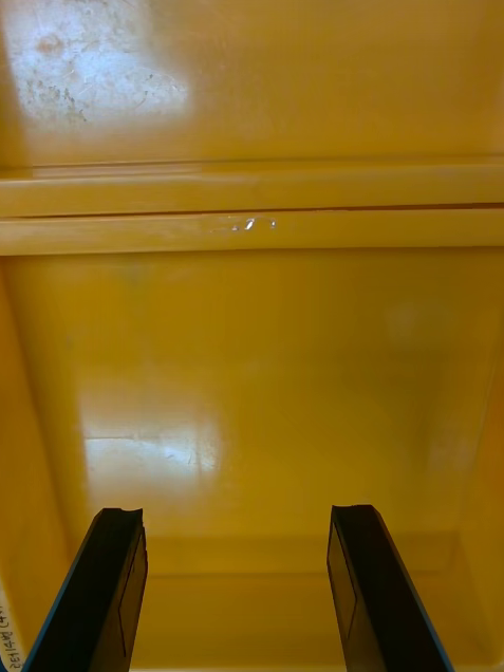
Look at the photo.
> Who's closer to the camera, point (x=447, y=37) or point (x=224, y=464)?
Pretty sure it's point (x=447, y=37).
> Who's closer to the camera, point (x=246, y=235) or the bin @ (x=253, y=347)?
Pretty sure it's point (x=246, y=235).
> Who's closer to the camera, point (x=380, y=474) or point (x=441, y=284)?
Pretty sure it's point (x=441, y=284).
